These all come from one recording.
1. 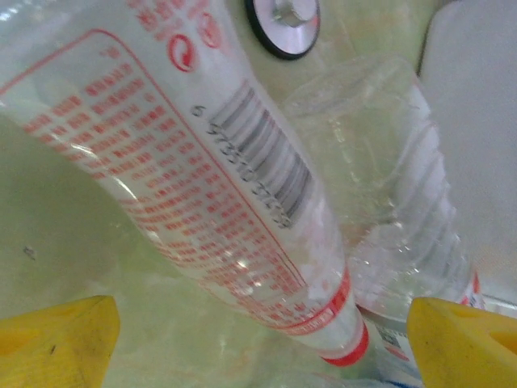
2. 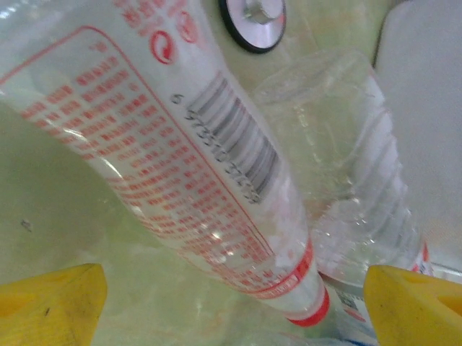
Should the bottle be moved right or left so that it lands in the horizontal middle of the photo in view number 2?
Right

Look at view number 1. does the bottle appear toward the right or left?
Left

